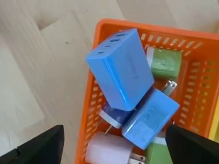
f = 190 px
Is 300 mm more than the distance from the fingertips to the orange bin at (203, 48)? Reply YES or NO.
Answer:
YES
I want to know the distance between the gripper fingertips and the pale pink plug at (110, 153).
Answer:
roughly 7.9 cm
